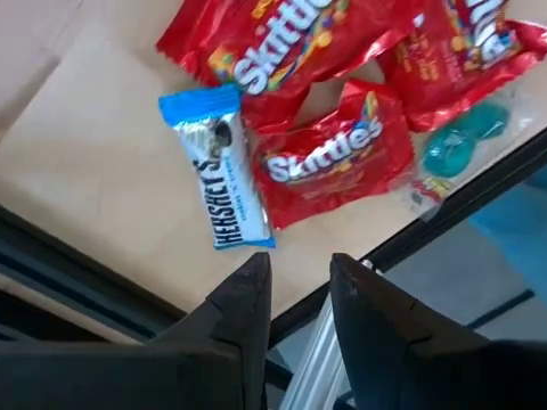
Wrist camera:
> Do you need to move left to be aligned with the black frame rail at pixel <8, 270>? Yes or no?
yes
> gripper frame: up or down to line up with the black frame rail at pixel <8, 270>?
down
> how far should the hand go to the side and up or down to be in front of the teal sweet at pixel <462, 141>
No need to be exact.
right 8cm; up 2cm
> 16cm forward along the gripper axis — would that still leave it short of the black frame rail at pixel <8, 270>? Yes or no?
no
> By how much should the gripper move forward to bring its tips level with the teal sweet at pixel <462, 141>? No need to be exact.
9cm
